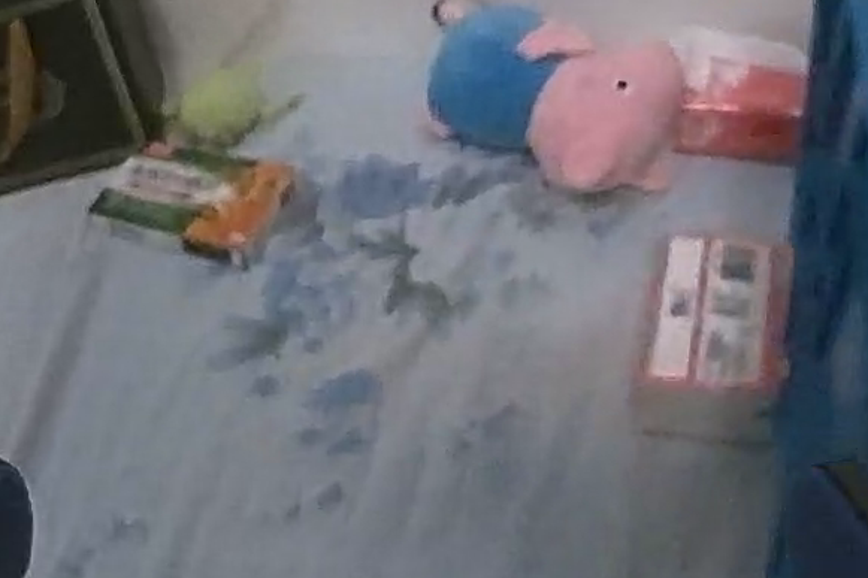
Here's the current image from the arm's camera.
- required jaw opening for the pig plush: 100 millimetres
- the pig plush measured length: 180 millimetres
